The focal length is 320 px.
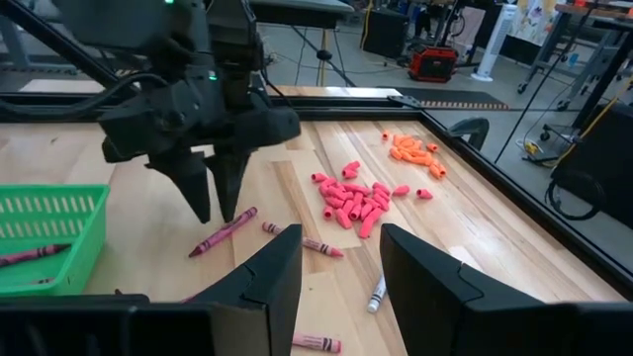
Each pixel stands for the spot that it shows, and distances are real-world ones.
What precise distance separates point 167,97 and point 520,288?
370 millimetres

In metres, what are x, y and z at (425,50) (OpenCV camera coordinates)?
(1.199, -1.397, 3.464)

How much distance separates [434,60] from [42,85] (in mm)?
3664

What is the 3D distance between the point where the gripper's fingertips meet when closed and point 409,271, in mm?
31

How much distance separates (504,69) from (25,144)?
18.077ft

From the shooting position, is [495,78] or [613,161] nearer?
[613,161]

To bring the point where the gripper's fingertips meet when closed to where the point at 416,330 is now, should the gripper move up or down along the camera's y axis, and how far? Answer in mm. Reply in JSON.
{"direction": "down", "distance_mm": 19}

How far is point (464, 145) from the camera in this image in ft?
1.769

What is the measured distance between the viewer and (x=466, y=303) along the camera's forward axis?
0.192 ft

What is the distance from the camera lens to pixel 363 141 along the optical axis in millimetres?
546

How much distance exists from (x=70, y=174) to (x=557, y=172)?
8.167 ft

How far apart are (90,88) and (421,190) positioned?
22.79 inches

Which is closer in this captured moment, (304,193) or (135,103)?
(135,103)

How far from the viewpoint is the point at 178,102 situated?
0.764 feet

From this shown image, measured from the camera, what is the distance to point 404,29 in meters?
3.695

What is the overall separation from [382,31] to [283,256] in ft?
13.948

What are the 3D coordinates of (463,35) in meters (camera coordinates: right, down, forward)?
(1.786, -1.742, 3.836)

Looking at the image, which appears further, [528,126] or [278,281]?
[528,126]

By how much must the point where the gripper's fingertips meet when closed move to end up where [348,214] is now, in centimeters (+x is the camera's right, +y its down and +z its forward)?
(2.8, 2.2, 26.7)

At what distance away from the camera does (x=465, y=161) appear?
530 millimetres

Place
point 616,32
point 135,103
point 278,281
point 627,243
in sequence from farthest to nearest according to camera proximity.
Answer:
point 616,32 → point 627,243 → point 135,103 → point 278,281

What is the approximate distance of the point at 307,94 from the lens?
67.4cm

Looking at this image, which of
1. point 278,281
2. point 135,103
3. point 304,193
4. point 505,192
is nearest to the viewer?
point 278,281

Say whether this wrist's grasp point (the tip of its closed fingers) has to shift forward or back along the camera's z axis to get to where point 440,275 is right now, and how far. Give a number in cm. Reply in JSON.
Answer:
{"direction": "back", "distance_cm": 4.0}

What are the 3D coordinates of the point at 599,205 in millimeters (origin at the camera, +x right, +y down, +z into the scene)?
(1615, 146, 1799)

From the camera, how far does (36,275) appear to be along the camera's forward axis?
0.267 meters

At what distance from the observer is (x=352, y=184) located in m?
0.418
